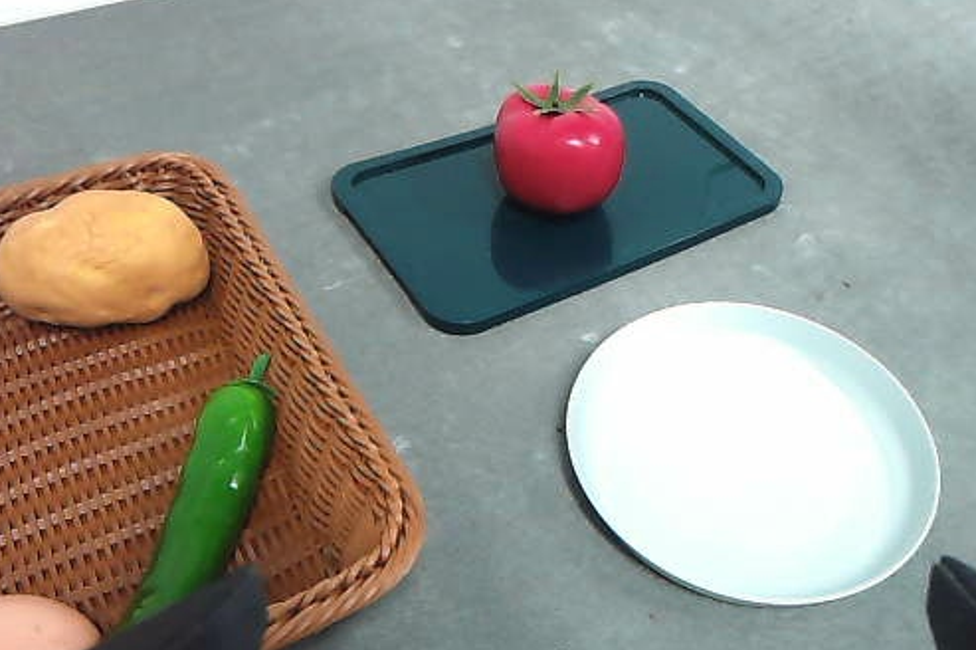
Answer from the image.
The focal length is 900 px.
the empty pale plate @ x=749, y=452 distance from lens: 46.3 cm.
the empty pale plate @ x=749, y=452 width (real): 18.8 cm.
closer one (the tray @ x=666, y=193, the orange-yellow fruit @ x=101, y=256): The orange-yellow fruit.
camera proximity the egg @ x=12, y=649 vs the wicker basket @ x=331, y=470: The egg.
